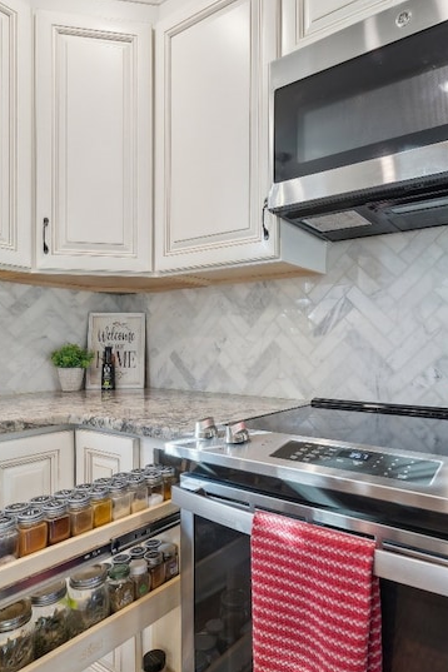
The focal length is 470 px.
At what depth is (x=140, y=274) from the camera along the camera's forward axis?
179cm

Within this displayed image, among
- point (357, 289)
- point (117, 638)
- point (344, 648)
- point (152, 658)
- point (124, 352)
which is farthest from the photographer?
point (124, 352)

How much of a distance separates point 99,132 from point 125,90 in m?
0.19

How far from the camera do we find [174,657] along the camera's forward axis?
1.22 meters

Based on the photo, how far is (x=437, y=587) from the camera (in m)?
0.65

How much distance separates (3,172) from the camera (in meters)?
1.70

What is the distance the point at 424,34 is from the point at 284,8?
508 millimetres

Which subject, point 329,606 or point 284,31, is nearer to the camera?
point 329,606

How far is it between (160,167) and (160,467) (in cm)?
113

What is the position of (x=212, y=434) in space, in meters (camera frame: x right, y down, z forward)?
(-0.02, 0.22, 1.05)

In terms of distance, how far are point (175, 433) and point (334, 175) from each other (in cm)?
78

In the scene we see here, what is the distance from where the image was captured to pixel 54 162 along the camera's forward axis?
70.1 inches

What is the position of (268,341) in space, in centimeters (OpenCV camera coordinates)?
(18, 2, 179)

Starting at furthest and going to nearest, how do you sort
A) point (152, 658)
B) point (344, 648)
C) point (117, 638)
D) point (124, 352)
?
point (124, 352) > point (152, 658) > point (117, 638) > point (344, 648)

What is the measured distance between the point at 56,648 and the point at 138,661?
77 cm

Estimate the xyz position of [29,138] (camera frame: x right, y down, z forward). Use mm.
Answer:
(-686, -706, 1759)

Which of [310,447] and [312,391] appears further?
[312,391]

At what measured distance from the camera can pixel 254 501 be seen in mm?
889

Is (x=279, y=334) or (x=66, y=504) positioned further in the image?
(x=279, y=334)

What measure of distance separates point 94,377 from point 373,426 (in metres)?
1.40

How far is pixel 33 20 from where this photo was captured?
178 cm

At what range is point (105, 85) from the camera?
181cm

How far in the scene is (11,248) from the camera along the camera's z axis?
1718mm
